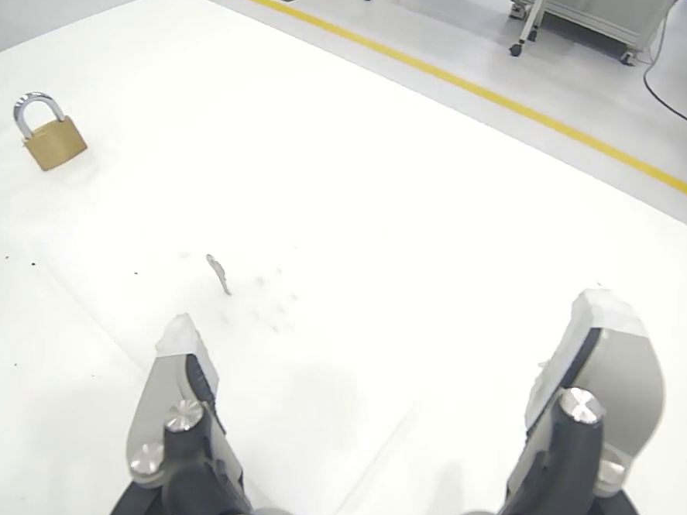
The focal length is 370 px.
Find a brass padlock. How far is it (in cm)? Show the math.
Pixel: (56, 142)
Edges: (23, 141), (65, 116)
Size in the image = √((65 − 23)² + (141 − 116)²) = 49 px
True size ≈ 4.3 cm
Depth = focal length × true size ÷ size in the image = 370 × 4.3 ÷ 49 = 32.5 cm
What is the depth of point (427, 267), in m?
0.314
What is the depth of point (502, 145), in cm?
42.4
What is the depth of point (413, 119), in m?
0.429
